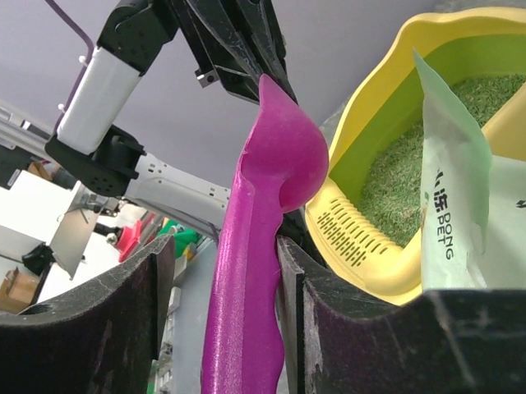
Q1. gripper needs to line up with the bag near (500, 201). which way should it move sideways, left or right?
1. right
2. left
A1. 1

Q2. Which way must the bag near (500, 201) move to reach the scoop handle near (243, 336), left or right?
1. left
2. right
A2. 1

Q3. The scoop handle near (243, 336) is fixed in place. Closer to the camera or farther from it: which way does the bag near (500, 201) have to go to reach it?
1. closer
2. farther
A3. 1

Q4. I need the image direction: is the bag near (500, 201) up or down from the scoop handle near (243, 336) in this shot?
1. up
2. down
A4. 1

